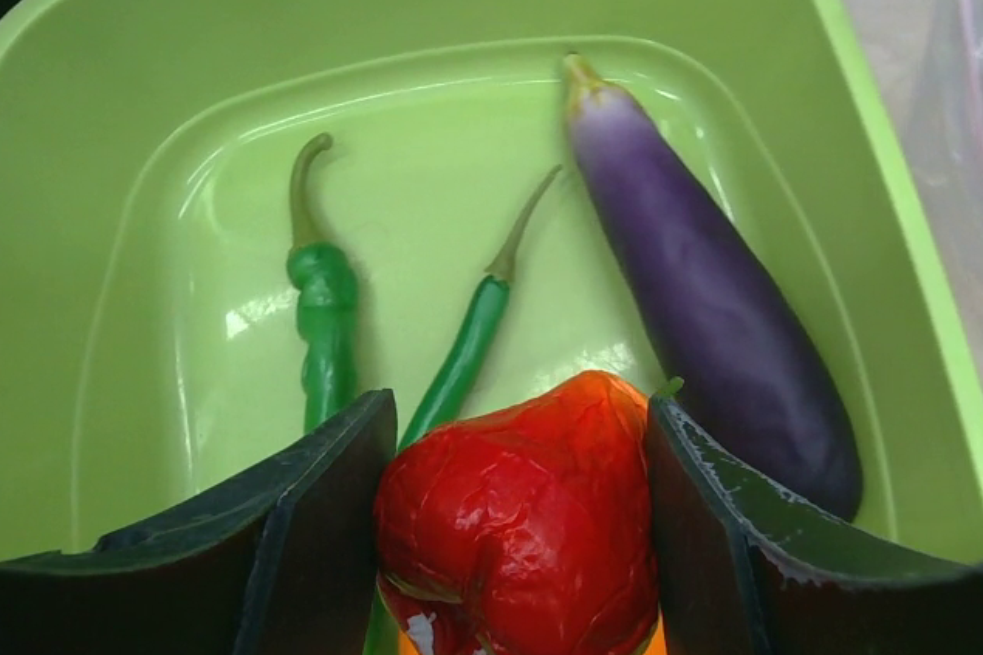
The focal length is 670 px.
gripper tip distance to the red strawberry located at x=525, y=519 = 4.2 centimetres
